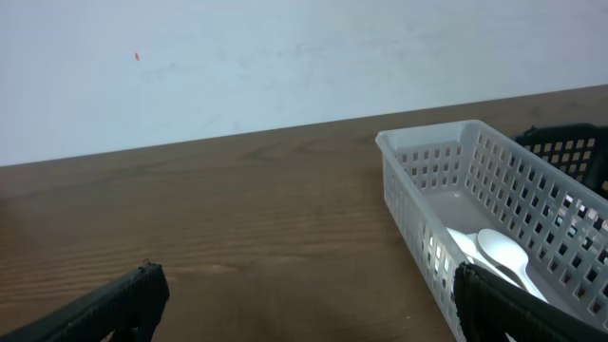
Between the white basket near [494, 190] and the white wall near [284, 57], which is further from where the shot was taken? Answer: The white wall
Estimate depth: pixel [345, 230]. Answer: 35.6 cm
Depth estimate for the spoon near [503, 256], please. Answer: 28.3 cm
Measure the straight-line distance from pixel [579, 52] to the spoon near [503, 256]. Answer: 58.0 cm
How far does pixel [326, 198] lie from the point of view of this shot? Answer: 41.3 cm
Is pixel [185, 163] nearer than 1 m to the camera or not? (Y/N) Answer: Y
